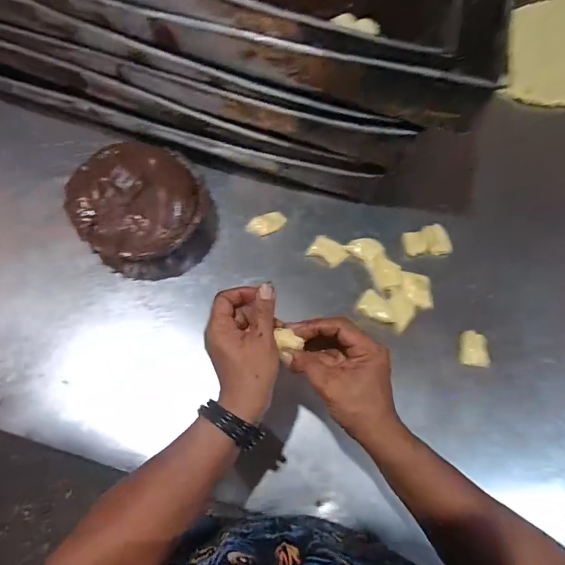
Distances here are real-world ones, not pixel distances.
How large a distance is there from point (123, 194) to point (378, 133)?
0.327m

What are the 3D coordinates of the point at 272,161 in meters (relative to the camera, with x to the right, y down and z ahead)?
(-0.019, -0.175, 0.633)

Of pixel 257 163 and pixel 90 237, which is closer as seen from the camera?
pixel 90 237

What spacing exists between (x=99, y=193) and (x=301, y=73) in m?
0.278

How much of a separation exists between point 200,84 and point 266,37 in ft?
0.371

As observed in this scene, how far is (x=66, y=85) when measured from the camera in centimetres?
61.1

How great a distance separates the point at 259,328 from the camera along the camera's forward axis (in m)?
0.365

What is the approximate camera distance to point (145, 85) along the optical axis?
560mm

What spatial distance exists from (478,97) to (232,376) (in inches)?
16.28

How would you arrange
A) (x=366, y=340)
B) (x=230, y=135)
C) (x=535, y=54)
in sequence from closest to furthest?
(x=366, y=340)
(x=230, y=135)
(x=535, y=54)

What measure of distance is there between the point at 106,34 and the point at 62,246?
271 millimetres

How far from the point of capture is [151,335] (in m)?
0.537

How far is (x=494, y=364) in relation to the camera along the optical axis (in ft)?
1.874

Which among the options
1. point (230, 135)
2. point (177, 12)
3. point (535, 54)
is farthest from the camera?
point (535, 54)

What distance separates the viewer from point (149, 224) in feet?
1.702

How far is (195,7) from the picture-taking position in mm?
462

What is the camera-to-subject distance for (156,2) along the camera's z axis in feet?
1.510

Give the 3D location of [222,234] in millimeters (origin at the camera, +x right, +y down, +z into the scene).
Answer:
(-92, -68, 612)

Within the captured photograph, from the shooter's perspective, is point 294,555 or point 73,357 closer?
point 294,555

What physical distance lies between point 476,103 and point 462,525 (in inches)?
17.23

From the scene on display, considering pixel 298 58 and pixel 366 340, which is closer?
pixel 366 340

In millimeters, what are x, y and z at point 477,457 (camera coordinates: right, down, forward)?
(258, 238, 552)

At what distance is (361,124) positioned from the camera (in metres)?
0.530
